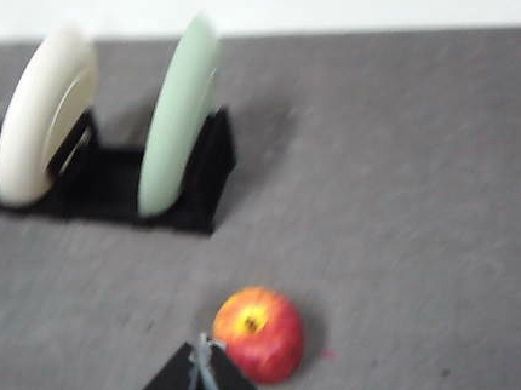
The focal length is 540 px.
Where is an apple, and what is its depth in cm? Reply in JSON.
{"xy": [261, 332], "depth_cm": 40.5}
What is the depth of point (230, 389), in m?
0.096
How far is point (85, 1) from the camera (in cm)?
84.9
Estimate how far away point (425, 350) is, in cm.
43.9
